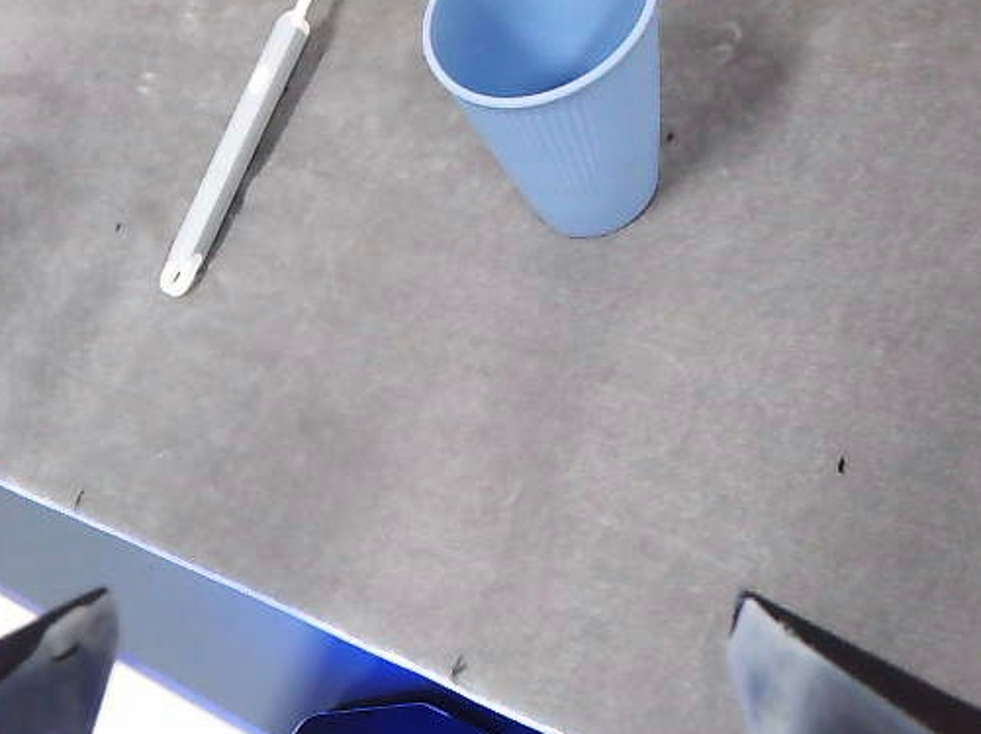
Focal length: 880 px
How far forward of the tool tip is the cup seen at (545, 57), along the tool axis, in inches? 11.3in
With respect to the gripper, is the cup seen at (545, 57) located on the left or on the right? right
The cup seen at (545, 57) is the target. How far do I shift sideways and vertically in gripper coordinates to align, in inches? right by 1.9in, then up by 3.5in
